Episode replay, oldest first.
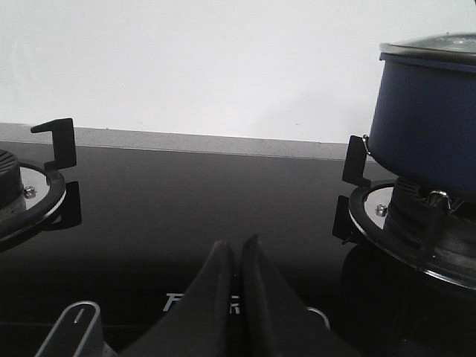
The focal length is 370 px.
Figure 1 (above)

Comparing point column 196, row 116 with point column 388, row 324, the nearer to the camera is point column 388, row 324.
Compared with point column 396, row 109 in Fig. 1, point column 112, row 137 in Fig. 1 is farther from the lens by 243 mm.
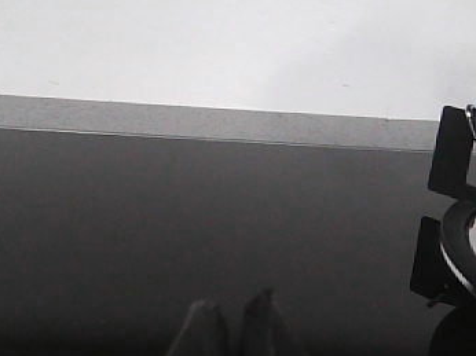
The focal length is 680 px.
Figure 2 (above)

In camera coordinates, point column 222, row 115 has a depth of 539 mm.
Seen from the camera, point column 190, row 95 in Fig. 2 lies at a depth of 554 mm.
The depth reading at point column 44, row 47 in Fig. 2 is 533 mm.
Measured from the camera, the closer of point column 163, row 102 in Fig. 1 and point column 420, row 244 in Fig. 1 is point column 420, row 244 in Fig. 1.
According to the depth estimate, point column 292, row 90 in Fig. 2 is 555 mm from the camera.
